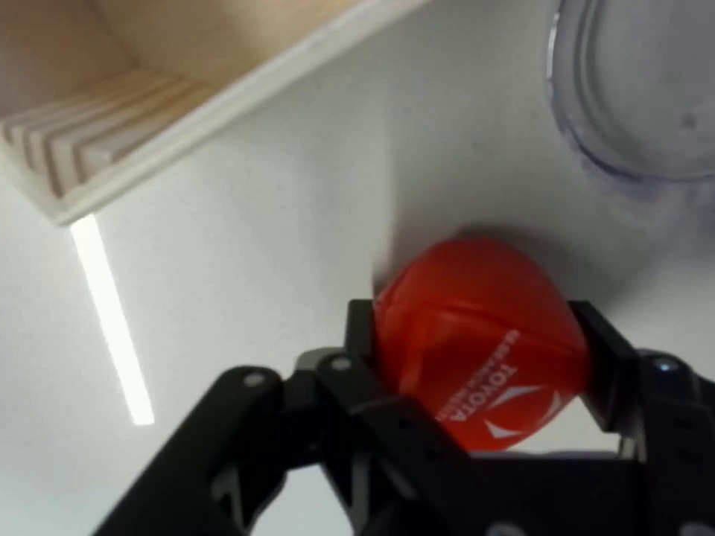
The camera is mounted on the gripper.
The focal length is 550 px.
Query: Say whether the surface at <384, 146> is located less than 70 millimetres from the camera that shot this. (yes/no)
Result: No
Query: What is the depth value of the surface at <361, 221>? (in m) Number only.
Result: 0.162
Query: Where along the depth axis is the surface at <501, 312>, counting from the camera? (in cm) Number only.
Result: 13.0
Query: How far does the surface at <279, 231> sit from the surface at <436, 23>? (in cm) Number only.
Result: 7.2
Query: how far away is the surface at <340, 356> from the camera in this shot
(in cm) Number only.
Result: 12.5
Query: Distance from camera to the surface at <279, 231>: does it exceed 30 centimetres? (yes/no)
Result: No
